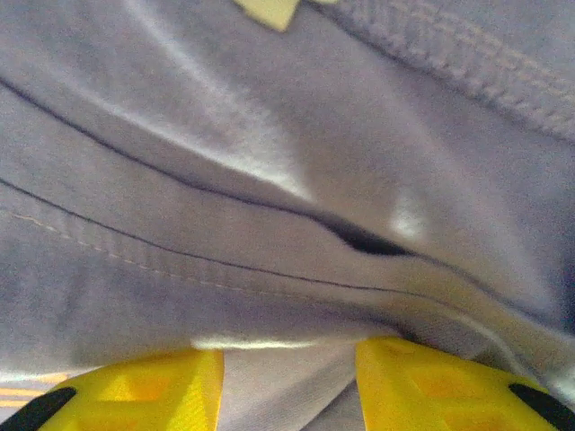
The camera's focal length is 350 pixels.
Question: So how far away from us is the spot at pixel <447, 369> in this picture, in cm? A rough figure will do. Return JSON.
Answer: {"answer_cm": 7}

Question: how far away is the spot at pixel <73, 132> from the camera in this shot
[cm] A rough figure will do. Return JSON.
Answer: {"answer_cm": 7}

Question: Is the spot at pixel <402, 93> farther from the camera than the spot at pixel <291, 336>, or is it the other way around? Return JSON.
Answer: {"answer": "spot at pixel <291, 336>"}

Question: How far back from the lens is the spot at pixel <121, 246>, in cm? A rough figure will do. Return JSON.
Answer: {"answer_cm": 7}

Question: What's the distance from my viewpoint to the spot at pixel <101, 135>, in cm? A rough figure will do. Return JSON.
Answer: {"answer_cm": 7}

Question: Looking at this photo, what's the depth of the spot at pixel <241, 247>, in cm? A rough figure will do. Return JSON.
Answer: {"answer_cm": 7}

Question: distance the spot at pixel <121, 246> and the spot at pixel <291, 336>
[cm] A rough figure will do. Return JSON.
Answer: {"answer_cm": 4}

